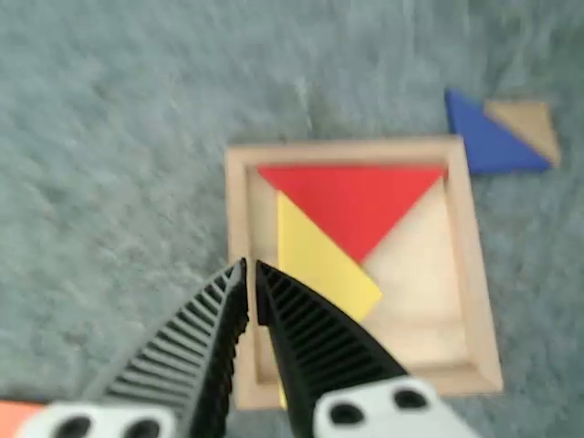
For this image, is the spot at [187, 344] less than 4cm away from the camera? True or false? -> false
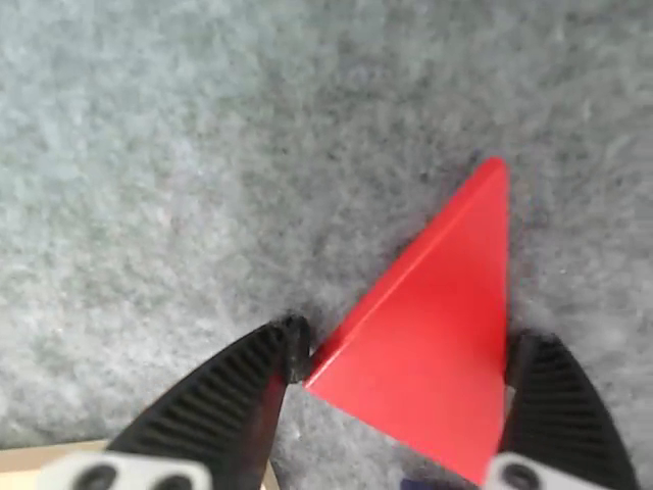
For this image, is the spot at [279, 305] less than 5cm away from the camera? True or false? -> false
